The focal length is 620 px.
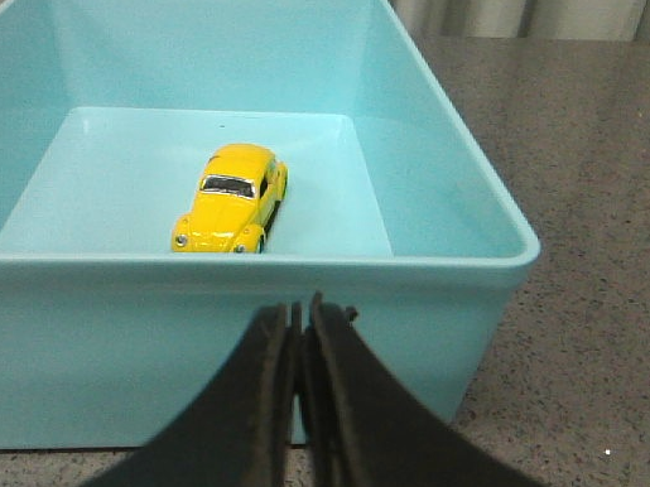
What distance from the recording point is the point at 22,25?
36.6cm

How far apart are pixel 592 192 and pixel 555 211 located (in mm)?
42

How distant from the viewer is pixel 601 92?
0.578m

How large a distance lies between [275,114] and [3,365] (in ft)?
1.046

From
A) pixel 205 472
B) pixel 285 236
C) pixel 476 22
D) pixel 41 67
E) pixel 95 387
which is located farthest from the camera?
pixel 476 22

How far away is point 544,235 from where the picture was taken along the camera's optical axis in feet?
1.260

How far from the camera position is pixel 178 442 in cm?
7.2

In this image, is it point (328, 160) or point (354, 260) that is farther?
point (328, 160)

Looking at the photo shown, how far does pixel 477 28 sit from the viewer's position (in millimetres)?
695

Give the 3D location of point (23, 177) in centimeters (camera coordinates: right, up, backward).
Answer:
(-18.4, 4.0, -37.1)

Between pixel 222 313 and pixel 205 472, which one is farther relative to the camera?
pixel 222 313

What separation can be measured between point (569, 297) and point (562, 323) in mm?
23

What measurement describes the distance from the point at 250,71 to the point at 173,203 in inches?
5.55

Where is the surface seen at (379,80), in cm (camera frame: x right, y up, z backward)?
(3.6, 10.8, -40.5)

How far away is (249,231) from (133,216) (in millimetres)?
82

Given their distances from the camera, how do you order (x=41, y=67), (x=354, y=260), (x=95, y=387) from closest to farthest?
(x=354, y=260), (x=95, y=387), (x=41, y=67)

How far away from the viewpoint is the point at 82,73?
0.448m

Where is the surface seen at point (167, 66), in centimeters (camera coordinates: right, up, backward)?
(-11.8, 13.2, -45.1)

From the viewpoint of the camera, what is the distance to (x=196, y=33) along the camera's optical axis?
0.438m

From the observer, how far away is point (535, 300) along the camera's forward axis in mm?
335

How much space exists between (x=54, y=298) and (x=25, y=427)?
72mm

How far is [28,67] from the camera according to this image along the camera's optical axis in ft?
1.239

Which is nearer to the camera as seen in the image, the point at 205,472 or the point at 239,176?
the point at 205,472
